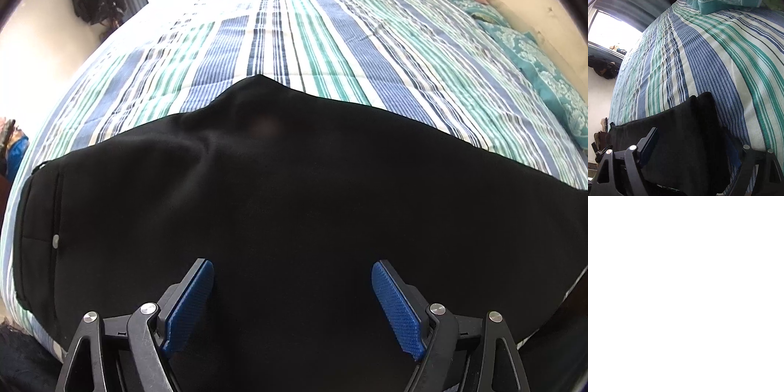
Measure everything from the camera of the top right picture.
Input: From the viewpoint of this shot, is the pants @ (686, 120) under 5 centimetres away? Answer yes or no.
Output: No.
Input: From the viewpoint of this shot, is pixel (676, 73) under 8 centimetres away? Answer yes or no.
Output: No.
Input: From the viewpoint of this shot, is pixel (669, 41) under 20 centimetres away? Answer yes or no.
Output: No.
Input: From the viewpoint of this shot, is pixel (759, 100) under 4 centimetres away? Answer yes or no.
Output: No.
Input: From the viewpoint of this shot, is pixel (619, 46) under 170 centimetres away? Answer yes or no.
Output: No.
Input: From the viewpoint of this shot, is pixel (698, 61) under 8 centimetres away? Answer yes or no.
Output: No.
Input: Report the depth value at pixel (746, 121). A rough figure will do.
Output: 8 centimetres.
